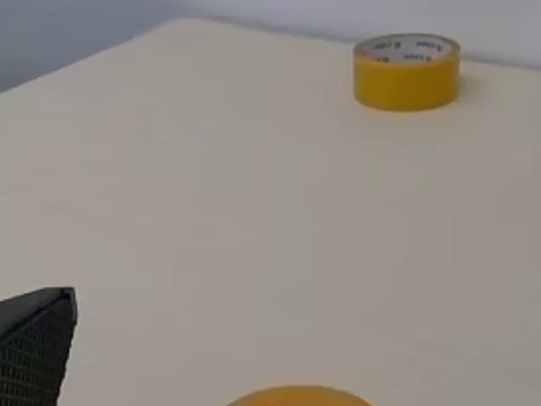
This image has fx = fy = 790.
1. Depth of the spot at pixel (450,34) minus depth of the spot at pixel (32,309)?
27 in
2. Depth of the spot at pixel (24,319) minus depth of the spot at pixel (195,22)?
-33 in
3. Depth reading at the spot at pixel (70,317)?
4 in
